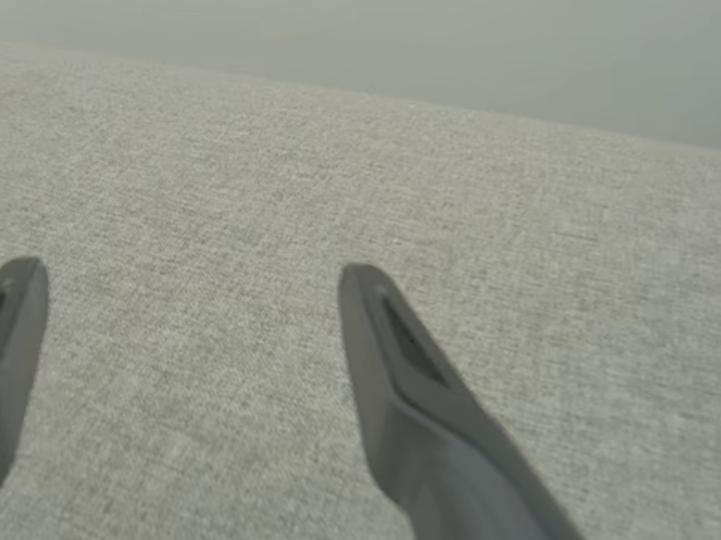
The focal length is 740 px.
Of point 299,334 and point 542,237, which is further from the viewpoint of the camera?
point 542,237

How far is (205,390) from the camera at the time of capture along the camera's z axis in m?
0.15

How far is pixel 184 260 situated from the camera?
180 mm

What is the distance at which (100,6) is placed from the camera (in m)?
0.53

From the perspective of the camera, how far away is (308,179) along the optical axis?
0.22 meters

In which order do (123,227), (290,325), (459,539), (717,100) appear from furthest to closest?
(717,100) > (123,227) > (290,325) > (459,539)

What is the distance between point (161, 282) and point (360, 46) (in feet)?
1.14

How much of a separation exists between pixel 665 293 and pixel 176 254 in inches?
4.44

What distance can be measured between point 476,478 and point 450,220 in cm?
13.0

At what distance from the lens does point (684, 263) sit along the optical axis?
0.20 metres

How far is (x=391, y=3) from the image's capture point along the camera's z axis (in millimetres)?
460

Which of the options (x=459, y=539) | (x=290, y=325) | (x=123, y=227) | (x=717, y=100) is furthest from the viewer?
(x=717, y=100)

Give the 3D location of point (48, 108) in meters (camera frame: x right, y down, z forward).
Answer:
(-0.110, -0.058, 0.245)

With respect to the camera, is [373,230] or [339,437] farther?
[373,230]

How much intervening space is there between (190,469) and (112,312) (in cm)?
4.6

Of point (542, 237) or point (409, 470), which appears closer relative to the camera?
point (409, 470)

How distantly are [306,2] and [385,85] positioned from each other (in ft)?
0.25

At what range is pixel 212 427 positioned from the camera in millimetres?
142

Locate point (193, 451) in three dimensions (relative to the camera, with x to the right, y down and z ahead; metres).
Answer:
(-0.031, 0.034, 0.137)

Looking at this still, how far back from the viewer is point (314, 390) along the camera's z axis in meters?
0.15

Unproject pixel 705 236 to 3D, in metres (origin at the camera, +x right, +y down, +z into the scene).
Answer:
(0.084, -0.009, 0.212)

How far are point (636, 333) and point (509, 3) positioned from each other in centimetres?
31.2

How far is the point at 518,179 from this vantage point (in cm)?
22.7
